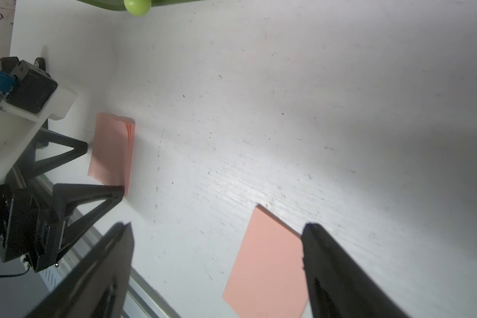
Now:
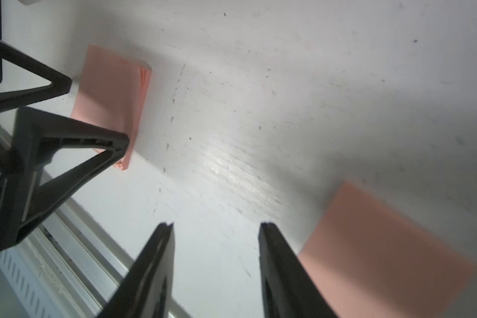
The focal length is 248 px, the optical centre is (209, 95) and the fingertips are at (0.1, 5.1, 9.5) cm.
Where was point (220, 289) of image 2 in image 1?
[195, 291]
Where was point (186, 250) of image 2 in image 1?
[172, 263]
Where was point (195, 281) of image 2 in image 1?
[180, 287]
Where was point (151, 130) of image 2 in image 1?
[143, 175]
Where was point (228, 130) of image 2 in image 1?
[191, 175]
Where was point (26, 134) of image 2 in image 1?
[58, 201]
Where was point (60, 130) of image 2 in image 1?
[77, 194]
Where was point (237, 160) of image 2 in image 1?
[198, 196]
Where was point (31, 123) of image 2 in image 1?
[60, 196]
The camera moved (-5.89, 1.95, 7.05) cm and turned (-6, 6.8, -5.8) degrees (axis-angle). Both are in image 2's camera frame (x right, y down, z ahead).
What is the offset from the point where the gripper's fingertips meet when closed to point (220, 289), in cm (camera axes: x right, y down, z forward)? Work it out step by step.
In image 1: (195, 291)
Lens distortion: small
Corrected for the turn = (195, 291) rotated by (6, -6.8, 5.8) degrees = (150, 251)
Shift in x = 150 - 220 = -70 px
Pixels from centre = 150 - 209 = -59 px
Depth = (focal length * move right - pixels from centre * move ahead) / shift = (248 * (-5.89) - (-59) * 7.05) / (-70) = (-1460.72 - (-415.95)) / (-70) = -1044.77 / (-70) = 14.9 cm
Right of the camera: about 0.6 cm
Down from the camera: about 10.9 cm
Offset = (right, down, depth) - fingertips = (0.6, 10.9, 14.9) - (0.1, 5.1, 9.5) = (0.5, 5.8, 5.4) cm
Between the fingers? no
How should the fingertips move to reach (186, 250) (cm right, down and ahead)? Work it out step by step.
In image 1: (172, 263)
Lens distortion: small
Corrected for the turn = (172, 263) rotated by (6, -6.8, 5.8) degrees = (129, 226)
Shift in x = 129 - 186 = -57 px
Pixels from centre = 129 - 209 = -80 px
Depth = (focal length * move right - pixels from centre * move ahead) / shift = (248 * (-5.89) - (-80) * 7.05) / (-57) = (-1460.72 - (-564)) / (-57) = -896.72 / (-57) = 15.7 cm
Right of the camera: about -1.5 cm
Down from the camera: about 9.2 cm
Offset = (right, down, depth) - fingertips = (-1.5, 9.2, 15.7) - (0.1, 5.1, 9.5) = (-1.6, 4.1, 6.2) cm
Between the fingers? no
